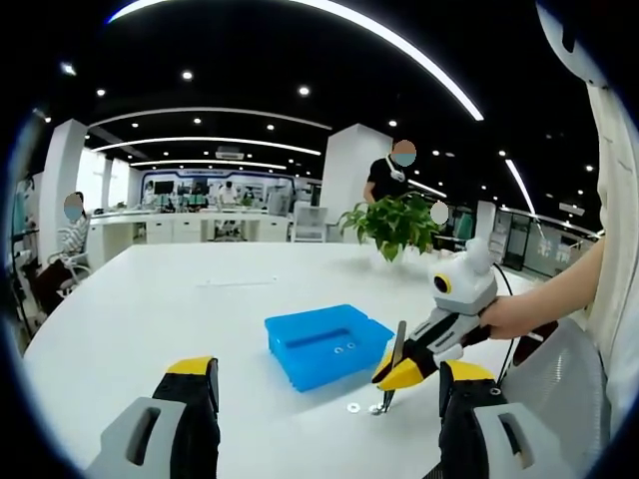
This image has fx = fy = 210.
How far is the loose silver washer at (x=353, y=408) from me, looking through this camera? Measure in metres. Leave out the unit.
0.215
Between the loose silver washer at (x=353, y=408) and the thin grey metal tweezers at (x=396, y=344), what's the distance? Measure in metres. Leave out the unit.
0.103
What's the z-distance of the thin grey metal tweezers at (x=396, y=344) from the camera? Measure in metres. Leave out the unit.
0.210
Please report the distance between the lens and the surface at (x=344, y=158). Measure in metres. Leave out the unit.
3.350
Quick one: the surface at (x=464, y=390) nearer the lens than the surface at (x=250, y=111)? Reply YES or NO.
YES.
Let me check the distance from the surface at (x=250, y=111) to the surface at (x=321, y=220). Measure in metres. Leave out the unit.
2.557
